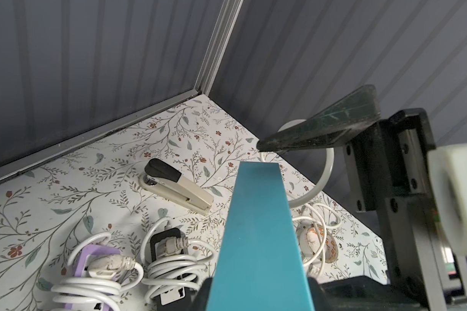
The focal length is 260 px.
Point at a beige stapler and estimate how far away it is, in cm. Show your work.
Pixel: (162, 180)
Edges: (144, 170), (212, 204)
Apparent span = √((212 - 144)² + (204 - 170)²) = 76 px
Physical span ≈ 14.1 cm
Distance = focal length × physical span / apparent span = 260 × 14.1 / 76 = 48.2 cm
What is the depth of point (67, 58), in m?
0.416
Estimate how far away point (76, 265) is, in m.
0.332
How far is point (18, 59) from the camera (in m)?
0.358
